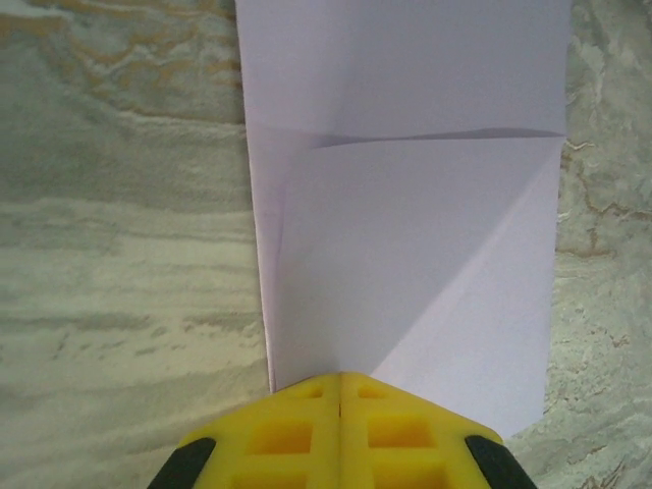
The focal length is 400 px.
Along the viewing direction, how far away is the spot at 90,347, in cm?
7 centimeters
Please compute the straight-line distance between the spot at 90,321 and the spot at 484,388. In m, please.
0.11 meters
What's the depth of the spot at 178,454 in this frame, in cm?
6 centimeters
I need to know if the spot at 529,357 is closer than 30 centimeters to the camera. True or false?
true
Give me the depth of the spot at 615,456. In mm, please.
176 millimeters
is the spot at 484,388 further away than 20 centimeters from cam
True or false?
false
